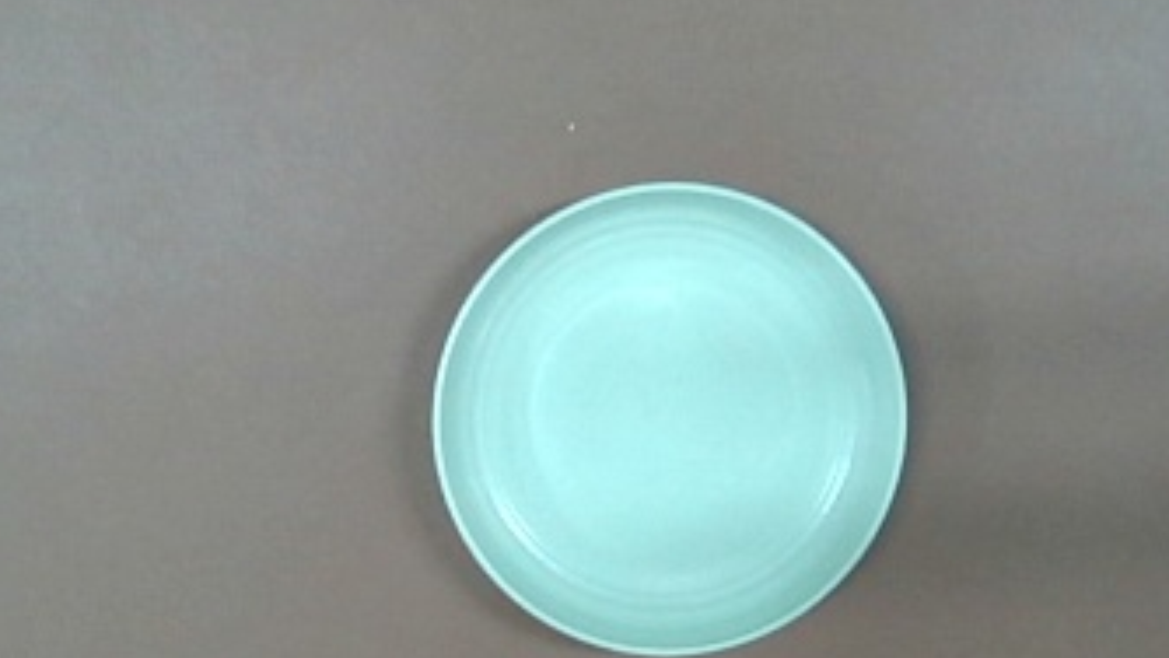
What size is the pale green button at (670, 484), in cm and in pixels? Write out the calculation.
Real size ≈ 18.1 cm
Opposite edges: (670, 183), (670, 652)
Apparent size = 652 - 183 = 469 px
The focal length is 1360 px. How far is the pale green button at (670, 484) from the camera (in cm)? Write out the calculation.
Depth = focal length * real size / apparent size = 1360 * 18.1 / 469 = 52.5 cm
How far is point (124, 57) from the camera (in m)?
0.509
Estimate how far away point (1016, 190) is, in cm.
51.9
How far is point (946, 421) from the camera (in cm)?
53.2
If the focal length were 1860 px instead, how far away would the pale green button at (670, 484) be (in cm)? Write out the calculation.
Depth = focal length * real size / apparent size = 1860 * 18.1 / 469 = 71.8 cm
